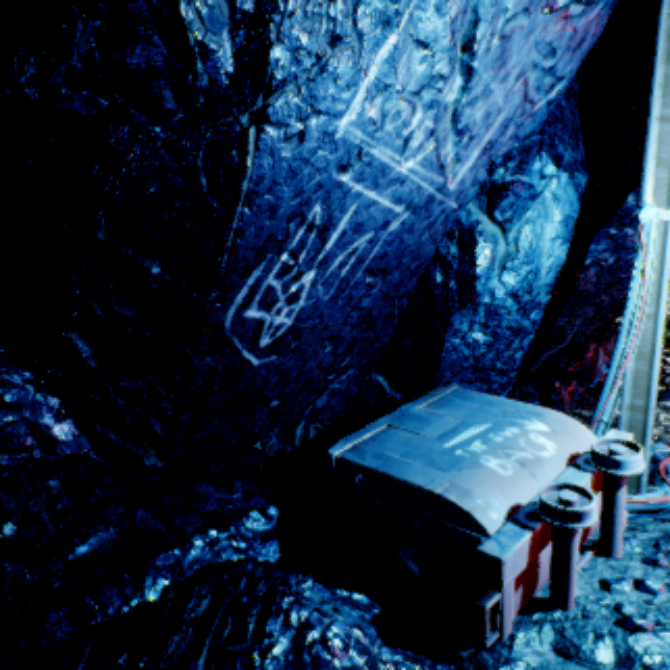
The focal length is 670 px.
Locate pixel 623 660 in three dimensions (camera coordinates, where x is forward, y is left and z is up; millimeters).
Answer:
(3066, -1281, -1458)

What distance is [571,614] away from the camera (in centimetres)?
338

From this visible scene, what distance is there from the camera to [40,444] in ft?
11.5

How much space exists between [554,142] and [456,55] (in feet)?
4.35

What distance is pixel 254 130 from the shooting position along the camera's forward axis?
9.36 ft

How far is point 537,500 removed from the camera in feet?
11.4

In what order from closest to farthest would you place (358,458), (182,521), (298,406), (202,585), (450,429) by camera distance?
(202,585) → (182,521) → (358,458) → (450,429) → (298,406)

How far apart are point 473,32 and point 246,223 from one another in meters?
1.52

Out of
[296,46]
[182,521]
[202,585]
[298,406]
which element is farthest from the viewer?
[298,406]

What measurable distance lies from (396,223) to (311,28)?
1.46 metres

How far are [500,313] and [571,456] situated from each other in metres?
1.12

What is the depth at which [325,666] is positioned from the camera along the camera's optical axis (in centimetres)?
271

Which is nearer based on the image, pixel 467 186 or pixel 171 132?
pixel 171 132

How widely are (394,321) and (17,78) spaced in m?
2.89

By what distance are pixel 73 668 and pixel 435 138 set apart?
10.2 ft

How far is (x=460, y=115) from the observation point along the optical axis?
3.76 meters

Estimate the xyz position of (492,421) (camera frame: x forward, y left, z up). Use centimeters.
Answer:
(417, -96, -53)

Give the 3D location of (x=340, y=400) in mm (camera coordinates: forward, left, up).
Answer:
(4935, -24, -482)

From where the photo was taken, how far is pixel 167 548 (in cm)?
328

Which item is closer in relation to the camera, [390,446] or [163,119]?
[163,119]

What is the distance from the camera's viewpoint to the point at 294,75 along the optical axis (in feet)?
9.18

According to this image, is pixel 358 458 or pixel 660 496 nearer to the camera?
pixel 358 458

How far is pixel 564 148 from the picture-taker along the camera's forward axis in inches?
178
